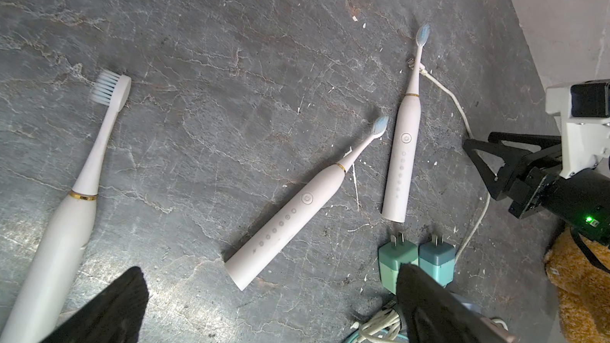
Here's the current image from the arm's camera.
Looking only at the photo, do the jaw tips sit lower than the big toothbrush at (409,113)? yes
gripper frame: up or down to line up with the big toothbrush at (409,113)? down
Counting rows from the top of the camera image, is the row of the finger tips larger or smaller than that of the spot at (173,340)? smaller
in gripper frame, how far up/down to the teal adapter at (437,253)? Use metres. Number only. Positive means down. +0.181
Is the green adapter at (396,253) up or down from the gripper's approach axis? down
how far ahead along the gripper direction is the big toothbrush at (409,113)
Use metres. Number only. 0.210
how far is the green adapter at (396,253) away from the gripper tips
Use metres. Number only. 0.255
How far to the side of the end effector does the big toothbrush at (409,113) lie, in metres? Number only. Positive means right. +0.154
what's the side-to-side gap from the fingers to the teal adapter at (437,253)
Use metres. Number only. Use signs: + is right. +0.208
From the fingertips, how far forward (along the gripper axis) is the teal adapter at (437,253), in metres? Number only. 0.168
